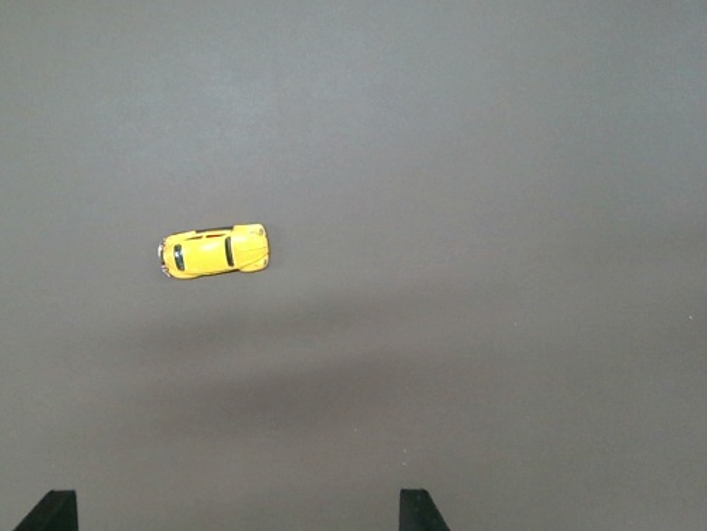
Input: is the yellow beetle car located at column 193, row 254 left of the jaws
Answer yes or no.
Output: Yes
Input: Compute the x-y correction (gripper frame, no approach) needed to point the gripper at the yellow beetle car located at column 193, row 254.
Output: Left: 2.7 in, up: 2.6 in
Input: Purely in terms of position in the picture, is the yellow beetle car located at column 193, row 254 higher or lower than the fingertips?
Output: Higher
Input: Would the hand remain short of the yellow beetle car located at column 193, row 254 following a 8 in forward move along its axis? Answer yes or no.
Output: Yes
